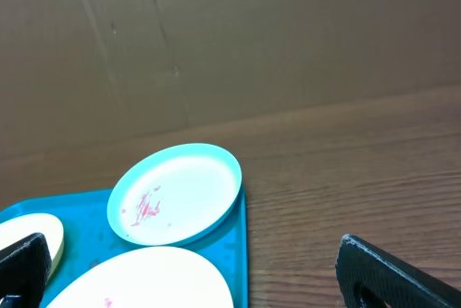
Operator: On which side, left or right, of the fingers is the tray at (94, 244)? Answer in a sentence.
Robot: The side of the gripper that the tray at (94, 244) is on is the left.
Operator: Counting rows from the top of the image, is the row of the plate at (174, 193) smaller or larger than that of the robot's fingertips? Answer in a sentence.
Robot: The row number is smaller for the plate at (174, 193).
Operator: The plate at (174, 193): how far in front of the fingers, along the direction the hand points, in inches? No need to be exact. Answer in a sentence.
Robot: Projected onto the approach axis, the distance from the fingertips to the plate at (174, 193) comes to 11 in.
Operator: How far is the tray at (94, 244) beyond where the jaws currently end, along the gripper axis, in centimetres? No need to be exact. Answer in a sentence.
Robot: Along the tool axis, the tray at (94, 244) sits beyond the tool tip by 22 cm.
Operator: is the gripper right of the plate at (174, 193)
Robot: yes
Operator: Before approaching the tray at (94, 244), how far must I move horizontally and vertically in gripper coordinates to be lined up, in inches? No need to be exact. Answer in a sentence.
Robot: The in-plane displacement from the gripper axis to the tray at (94, 244) amounts to 5 in left and 8 in down.
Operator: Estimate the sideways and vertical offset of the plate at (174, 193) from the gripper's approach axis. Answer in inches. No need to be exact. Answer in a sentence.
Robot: The sideways and vertical offset from the gripper's axis to the plate at (174, 193) is 1 in left and 7 in down.
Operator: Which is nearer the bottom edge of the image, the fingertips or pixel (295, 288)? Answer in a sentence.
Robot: Pixel (295, 288) is closer to the bottom edge than the fingertips.
